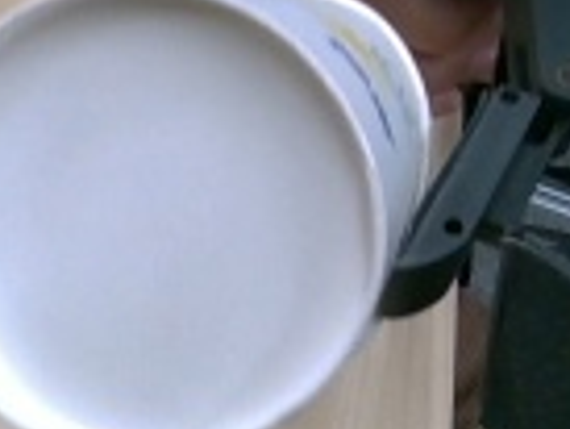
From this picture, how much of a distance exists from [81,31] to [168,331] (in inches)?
1.32

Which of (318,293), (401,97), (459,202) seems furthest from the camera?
(459,202)

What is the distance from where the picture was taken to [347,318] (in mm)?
95

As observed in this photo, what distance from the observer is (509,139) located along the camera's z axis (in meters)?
0.16

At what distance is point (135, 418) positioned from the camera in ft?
0.32

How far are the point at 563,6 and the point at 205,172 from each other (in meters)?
0.10

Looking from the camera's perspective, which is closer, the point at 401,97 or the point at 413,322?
the point at 401,97

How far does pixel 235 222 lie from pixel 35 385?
0.098 feet

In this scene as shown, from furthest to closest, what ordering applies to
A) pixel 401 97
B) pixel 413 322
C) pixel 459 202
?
pixel 413 322, pixel 459 202, pixel 401 97

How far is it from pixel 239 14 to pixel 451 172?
0.244ft

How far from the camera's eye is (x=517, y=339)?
0.09 meters

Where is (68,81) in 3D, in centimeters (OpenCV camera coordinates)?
(-2.3, -1.4, 9.5)

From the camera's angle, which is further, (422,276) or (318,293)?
(422,276)

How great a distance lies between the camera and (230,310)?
0.317 ft

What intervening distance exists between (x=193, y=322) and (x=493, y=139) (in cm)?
8.1

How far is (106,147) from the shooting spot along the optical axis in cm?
9.6

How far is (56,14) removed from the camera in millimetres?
94

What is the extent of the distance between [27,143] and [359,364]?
20.2 centimetres

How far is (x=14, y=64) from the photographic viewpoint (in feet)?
0.32

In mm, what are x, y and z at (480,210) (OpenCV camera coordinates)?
(30, -1, 155)

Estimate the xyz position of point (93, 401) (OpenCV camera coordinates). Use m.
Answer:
(-0.021, 0.021, 0.099)

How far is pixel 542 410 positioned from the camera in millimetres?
86

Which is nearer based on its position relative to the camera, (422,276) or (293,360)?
(293,360)
